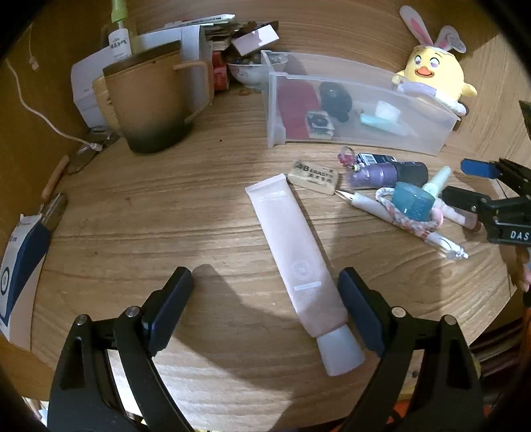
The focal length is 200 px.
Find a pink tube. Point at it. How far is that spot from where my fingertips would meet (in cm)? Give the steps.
Where the fingertips would meet: at (264, 268), depth ≈ 13.1 cm
Pink tube: at (295, 253), depth ≈ 12.4 cm
Ahead = object depth - fingertip depth = 12.4 - 13.1 = -0.7 cm
Right of the fingertips ≈ 1.9 cm
Down from the fingertips ≈ -1.1 cm
Total distance = √(ahead² + right² + down²) = √((-0.7)² + 1.9² + (-1.1)²) = 2.3 cm
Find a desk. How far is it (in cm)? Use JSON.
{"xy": [133, 216], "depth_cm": 14.8}
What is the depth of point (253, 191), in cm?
15.7
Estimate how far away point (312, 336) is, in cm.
9.6
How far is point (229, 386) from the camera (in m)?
0.080
